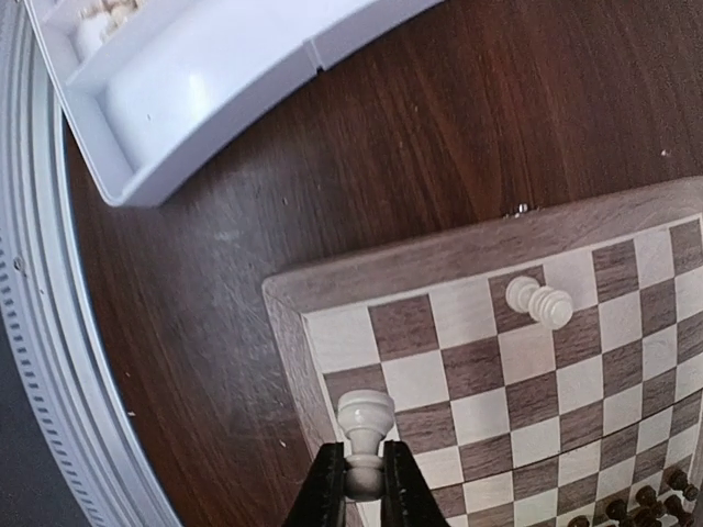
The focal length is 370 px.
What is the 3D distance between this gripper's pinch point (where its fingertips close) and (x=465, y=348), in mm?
103

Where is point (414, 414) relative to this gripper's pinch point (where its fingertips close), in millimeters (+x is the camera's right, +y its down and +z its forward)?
(29, 27, 92)

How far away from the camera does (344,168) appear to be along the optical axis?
0.658 ft

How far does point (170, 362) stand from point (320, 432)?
11.0cm

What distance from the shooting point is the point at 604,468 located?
180 mm

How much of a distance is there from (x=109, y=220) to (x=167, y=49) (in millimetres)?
120

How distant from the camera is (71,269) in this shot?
0.219 m

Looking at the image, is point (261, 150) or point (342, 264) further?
point (261, 150)

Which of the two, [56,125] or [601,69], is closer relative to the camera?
[601,69]

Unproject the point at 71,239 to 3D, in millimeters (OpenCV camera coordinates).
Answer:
(-208, -15, 217)

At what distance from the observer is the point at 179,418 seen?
223 mm

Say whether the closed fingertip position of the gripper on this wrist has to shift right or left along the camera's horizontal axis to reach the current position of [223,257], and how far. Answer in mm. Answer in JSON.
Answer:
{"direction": "left", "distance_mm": 80}

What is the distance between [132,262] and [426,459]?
218 millimetres

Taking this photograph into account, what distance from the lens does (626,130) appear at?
185 millimetres

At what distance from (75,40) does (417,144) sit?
27.6 centimetres

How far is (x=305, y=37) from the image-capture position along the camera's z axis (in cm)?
15.4

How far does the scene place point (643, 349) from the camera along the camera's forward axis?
172 millimetres

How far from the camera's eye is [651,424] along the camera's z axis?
17.5 centimetres

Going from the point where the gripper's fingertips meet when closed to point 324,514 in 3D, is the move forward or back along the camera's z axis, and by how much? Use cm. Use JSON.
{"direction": "back", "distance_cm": 3.2}

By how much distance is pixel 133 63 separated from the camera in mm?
199

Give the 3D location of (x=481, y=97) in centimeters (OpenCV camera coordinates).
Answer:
(7.1, -9.3, 19.1)

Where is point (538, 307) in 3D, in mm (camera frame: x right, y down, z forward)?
(73, 19, 137)

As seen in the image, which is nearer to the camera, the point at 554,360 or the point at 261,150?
the point at 554,360

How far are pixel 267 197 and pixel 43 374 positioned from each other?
256 millimetres

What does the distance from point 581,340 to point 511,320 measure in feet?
0.151
